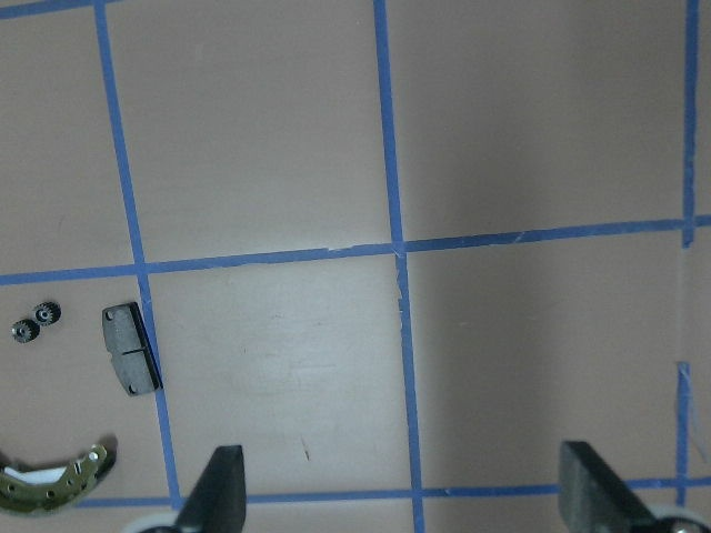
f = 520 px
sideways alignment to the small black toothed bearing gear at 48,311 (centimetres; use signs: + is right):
-30.5
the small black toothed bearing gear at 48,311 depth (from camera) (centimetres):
48.2
